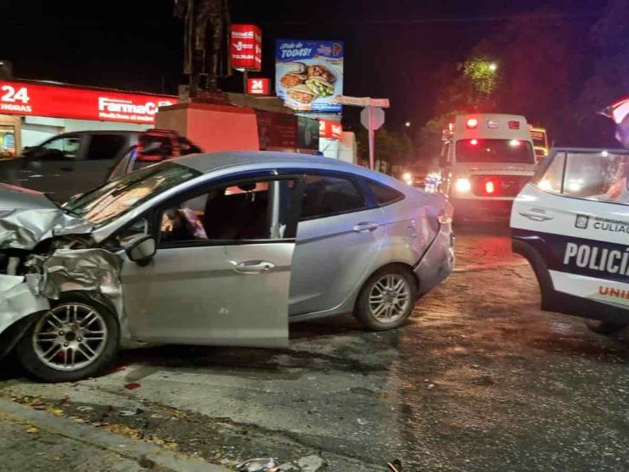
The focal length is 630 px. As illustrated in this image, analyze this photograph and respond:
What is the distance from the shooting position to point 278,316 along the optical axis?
4.56 meters

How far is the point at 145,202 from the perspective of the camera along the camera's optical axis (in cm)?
451

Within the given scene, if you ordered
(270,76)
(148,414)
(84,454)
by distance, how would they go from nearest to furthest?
1. (84,454)
2. (148,414)
3. (270,76)

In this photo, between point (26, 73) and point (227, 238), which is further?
point (26, 73)

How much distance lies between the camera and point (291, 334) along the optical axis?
5678 mm

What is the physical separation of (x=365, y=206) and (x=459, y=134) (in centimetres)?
1021

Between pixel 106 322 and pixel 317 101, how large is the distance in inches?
1770

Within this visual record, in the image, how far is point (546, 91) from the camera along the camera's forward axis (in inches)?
1086

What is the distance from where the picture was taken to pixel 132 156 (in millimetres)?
10088

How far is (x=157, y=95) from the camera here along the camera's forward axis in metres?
27.2

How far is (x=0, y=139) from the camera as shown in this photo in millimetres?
24989

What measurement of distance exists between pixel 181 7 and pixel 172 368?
13.0 metres

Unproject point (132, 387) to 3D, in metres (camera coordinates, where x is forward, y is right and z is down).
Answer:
(4.34, -1.24, 1.03)

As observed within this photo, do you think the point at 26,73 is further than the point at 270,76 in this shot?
No

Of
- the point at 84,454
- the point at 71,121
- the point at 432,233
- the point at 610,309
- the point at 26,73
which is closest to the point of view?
the point at 84,454

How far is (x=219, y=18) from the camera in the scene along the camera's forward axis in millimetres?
15859

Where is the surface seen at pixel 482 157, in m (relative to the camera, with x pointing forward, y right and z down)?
(14.65, 3.93, -1.83)

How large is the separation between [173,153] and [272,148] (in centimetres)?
1064

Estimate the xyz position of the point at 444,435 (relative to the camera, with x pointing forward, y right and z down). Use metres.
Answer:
(3.74, 0.78, 1.19)

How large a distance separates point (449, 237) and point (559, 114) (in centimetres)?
2371

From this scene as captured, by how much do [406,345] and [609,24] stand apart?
66.6 ft

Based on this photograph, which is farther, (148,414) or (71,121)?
(71,121)

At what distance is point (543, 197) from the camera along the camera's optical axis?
205 inches
